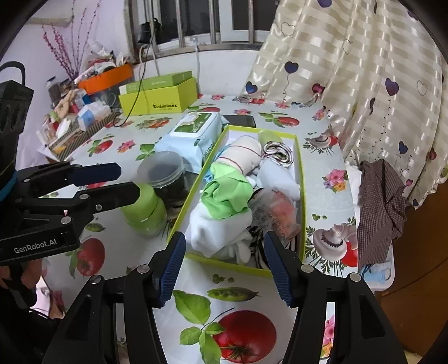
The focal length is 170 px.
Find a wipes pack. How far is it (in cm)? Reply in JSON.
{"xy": [193, 137], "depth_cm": 27.7}
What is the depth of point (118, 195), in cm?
11.5
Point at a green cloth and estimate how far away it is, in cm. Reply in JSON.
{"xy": [226, 196], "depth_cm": 18.0}
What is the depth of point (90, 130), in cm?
47.2
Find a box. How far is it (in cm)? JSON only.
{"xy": [175, 99], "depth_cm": 47.5}
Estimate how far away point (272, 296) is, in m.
0.163
